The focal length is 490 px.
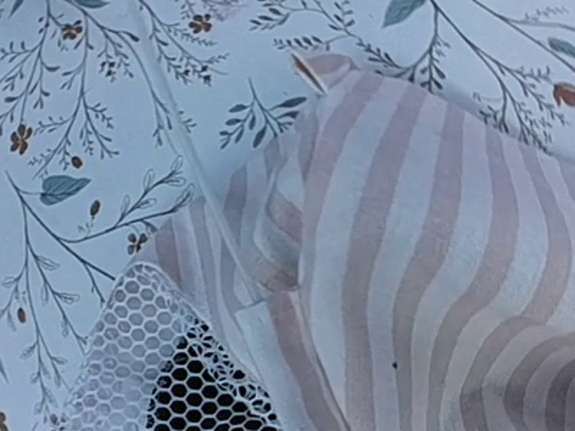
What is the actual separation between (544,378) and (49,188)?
0.852 ft

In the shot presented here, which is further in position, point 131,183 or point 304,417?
point 131,183

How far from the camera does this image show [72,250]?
23.8 centimetres

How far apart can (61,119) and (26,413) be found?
0.162 metres

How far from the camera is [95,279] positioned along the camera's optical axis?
232 millimetres

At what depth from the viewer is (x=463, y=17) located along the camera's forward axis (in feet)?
0.780

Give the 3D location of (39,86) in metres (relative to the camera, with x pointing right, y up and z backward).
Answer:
(-0.154, 0.079, -0.271)

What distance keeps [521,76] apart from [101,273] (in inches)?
9.22

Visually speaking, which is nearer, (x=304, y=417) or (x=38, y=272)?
(x=304, y=417)

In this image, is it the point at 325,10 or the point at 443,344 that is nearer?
the point at 443,344

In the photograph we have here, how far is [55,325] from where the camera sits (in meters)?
0.230

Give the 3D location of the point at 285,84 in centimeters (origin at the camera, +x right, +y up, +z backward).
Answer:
(-0.2, 6.7, -24.3)

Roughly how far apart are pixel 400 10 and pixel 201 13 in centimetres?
11.1

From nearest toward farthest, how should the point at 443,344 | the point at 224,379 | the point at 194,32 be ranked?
1. the point at 443,344
2. the point at 224,379
3. the point at 194,32

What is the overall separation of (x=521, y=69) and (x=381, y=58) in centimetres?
7.3

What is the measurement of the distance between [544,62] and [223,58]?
170mm

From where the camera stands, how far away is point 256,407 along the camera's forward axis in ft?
0.646

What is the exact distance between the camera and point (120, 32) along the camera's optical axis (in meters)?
0.270

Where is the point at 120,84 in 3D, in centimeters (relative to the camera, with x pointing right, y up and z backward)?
(-9.5, 7.4, -26.0)

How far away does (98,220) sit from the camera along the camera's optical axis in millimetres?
240

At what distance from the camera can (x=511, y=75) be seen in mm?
225

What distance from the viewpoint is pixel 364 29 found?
0.244 meters

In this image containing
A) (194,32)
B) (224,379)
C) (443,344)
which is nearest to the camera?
(443,344)
